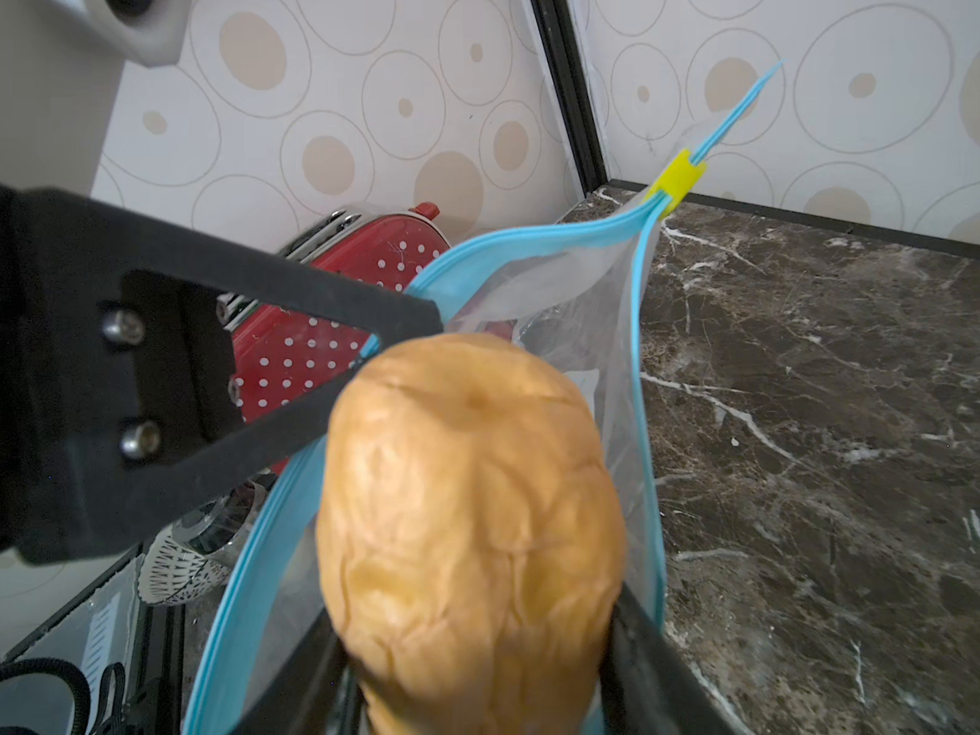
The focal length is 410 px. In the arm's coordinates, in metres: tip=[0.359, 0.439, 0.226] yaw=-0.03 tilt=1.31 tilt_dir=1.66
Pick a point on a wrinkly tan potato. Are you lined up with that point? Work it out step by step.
Wrinkly tan potato: pixel (467, 509)
Where the gripper would land if lowered straight down: (483, 599)
Offset right in the picture: about 0.016 m (as if seen from straight overhead; perspective puts the point's pixel left of the landing spot)
Offset up in the picture: about -0.005 m (as if seen from straight overhead; perspective puts the point's pixel above the landing spot)
Picture right, in the arm's axes = (cos(yaw), sin(yaw)) = (cos(-0.03), sin(-0.03)) = (1.000, -0.030)
Picture up, in the arm's axes = (-sin(yaw), cos(yaw)) = (0.030, 1.000)
Move = offset right * picture right + offset up * picture up = 0.016 * (1.000, -0.030) + (-0.005) * (0.030, 1.000) = (0.016, -0.005) m
Target = tip + move = (0.359, 0.439) + (0.016, -0.005) = (0.375, 0.434) m
Length of the move = sqrt(0.016^2 + (-0.005)^2) = 0.017 m
Lined up (within 0.02 m)? 0.017 < 0.02, so yes
